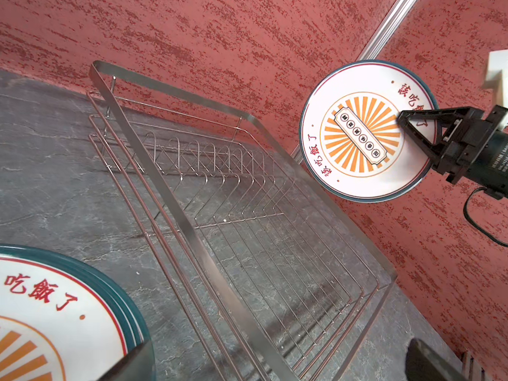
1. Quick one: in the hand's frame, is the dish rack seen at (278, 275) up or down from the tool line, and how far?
0.183m down
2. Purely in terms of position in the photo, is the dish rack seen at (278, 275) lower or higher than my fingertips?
higher
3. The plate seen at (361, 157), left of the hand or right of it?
right
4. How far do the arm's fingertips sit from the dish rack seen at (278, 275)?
0.317m
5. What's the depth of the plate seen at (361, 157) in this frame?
0.347m
